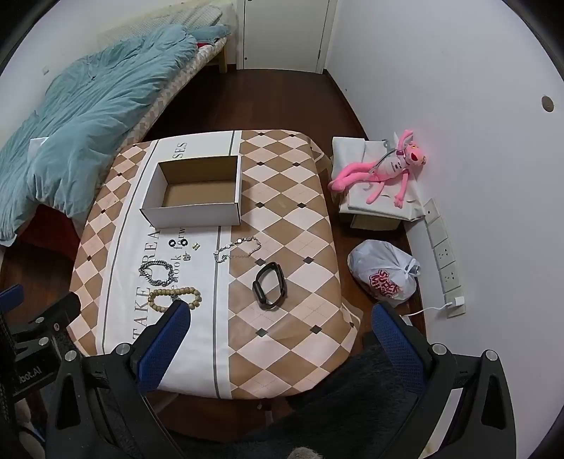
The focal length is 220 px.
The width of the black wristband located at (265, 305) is 54 millimetres.
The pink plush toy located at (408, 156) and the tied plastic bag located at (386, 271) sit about 438 millimetres from each other.
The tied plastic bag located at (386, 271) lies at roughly 672 millimetres from the camera.
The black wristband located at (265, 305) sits 319 millimetres from the camera.
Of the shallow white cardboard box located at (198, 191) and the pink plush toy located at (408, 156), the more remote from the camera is the pink plush toy.
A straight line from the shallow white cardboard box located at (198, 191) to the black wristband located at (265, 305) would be 270 millimetres long.
